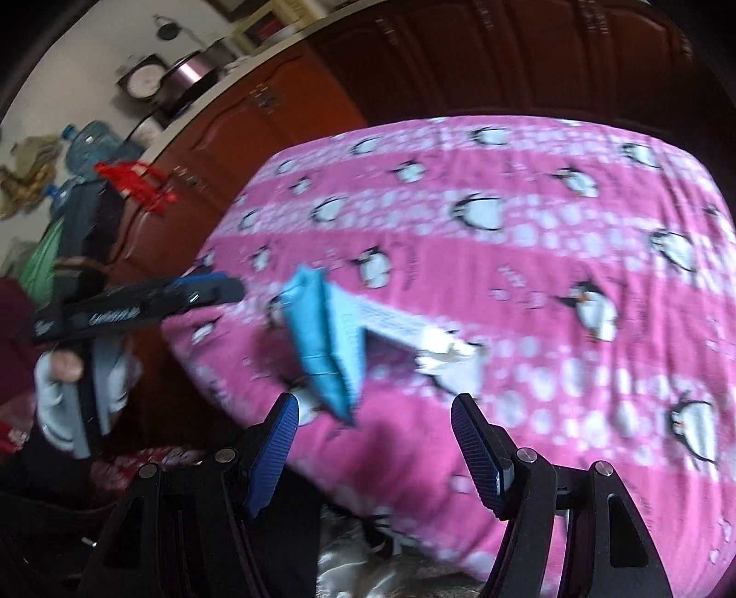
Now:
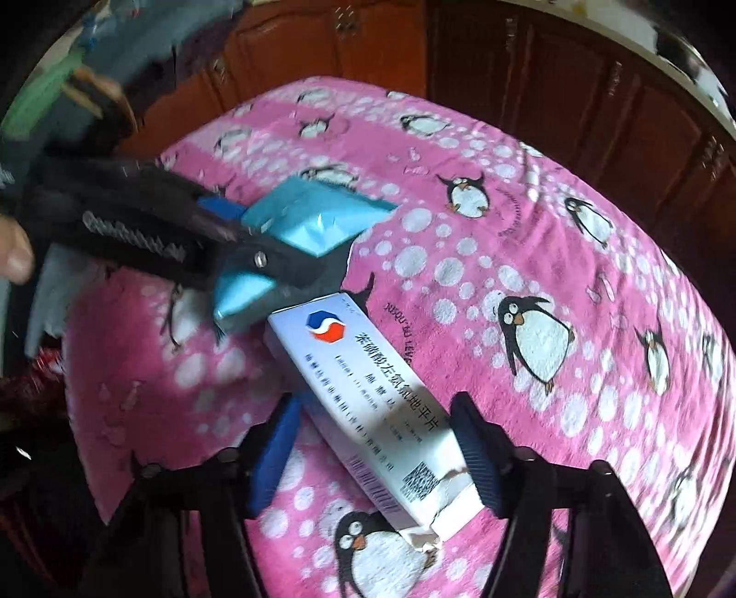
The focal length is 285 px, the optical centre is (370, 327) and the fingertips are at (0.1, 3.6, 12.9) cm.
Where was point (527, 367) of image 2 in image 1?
[481, 227]
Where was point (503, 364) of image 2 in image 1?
[466, 233]
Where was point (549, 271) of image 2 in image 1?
[472, 179]
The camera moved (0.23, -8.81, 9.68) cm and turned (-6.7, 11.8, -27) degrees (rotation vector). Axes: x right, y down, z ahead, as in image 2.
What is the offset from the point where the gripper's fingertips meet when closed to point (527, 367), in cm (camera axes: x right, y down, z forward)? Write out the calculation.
Match in image 1: (481, 227)
Lens distortion: too large to triangulate
Depth ≈ 12.9 cm
Right of the camera ≈ 8.1 cm
Down from the camera ≈ 2.1 cm
Offset = (right, down, depth) - fingertips = (8.1, 2.1, 12.9) - (0.1, 3.6, 12.9) = (8.0, -1.5, 0.0) cm
If I closed now, would that point be between the fingertips? no
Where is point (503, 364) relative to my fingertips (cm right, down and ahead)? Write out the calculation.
Match in image 1: (466, 233)
Lens distortion: small
Without the rotation = (466, 233) rotated by (6.7, -11.8, 27) degrees = (447, 243)
Parallax in y = 243 - 364 = -121 px
Pixels from centre = 243 - 327 = -84 px
Depth = (focal length · move down - pixels from centre · move ahead) / parallax = (285 · (-8.81) - (-84) · 9.68) / (-121) = (-2510.85 - (-813.12)) / (-121) = -1697.73 / (-121) = 14.0 cm
Right of the camera ≈ 7.1 cm
Down from the camera ≈ 2.0 cm
Offset = (right, down, depth) - fingertips = (7.1, 2.0, 14.0) - (0.1, 3.6, 12.9) = (7.0, -1.6, 1.1) cm
If I closed now, would that point be between the fingertips? no
